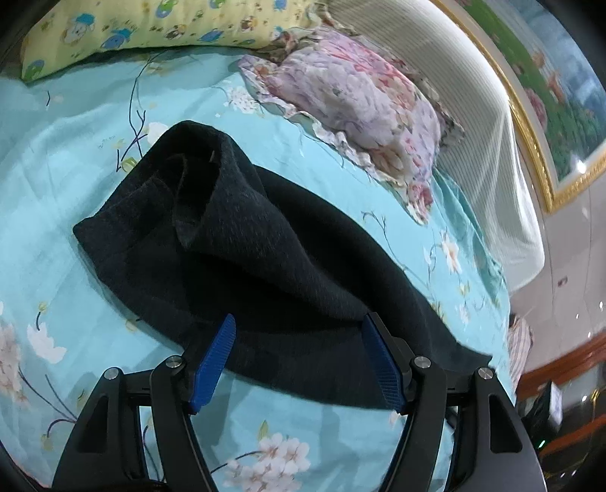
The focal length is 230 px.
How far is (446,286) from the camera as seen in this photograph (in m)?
0.42

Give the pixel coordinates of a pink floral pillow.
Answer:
(360, 101)

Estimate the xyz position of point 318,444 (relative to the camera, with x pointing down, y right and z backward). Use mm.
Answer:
(151, 16, -143)

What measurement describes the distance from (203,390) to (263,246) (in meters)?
0.07

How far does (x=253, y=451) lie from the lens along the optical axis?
0.12m

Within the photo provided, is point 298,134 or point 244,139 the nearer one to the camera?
point 244,139

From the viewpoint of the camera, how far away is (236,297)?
150mm

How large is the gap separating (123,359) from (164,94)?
0.838 feet

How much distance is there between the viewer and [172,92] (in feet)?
0.62

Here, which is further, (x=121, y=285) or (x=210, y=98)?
(x=210, y=98)

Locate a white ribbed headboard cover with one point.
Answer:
[484,125]

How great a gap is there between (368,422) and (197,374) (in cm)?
19.6

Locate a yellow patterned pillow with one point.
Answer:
[151,22]

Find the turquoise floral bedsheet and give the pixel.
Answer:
(57, 170)

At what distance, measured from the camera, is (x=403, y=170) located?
39.9 centimetres

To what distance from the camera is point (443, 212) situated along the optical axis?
0.53 m

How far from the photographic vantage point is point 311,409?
0.515 feet

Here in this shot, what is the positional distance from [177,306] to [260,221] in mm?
75

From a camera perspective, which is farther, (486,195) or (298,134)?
(486,195)

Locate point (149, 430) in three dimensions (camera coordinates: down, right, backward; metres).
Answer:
(0.102, -0.087, -0.087)

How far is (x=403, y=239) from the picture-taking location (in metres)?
0.36
